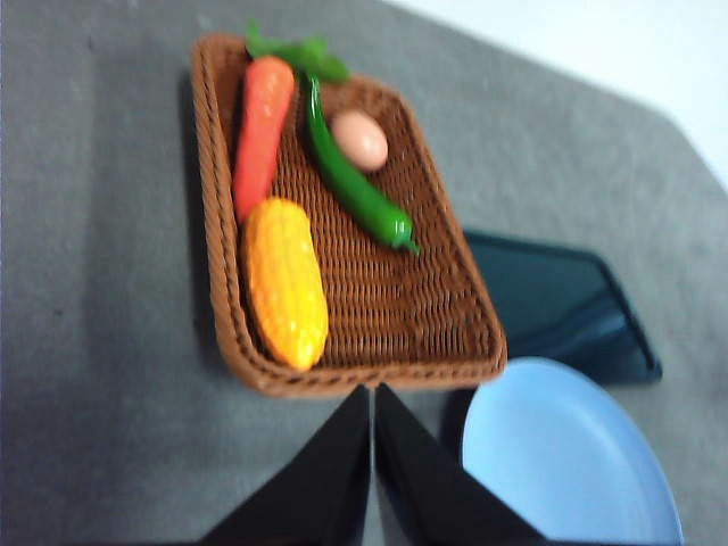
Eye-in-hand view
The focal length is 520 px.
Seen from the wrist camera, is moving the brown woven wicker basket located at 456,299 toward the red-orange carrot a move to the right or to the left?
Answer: left
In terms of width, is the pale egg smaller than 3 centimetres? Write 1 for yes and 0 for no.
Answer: 0
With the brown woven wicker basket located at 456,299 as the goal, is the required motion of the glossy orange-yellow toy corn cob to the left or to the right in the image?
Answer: right
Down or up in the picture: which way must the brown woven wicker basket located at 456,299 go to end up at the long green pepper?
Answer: up
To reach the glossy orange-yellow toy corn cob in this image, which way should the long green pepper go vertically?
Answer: down
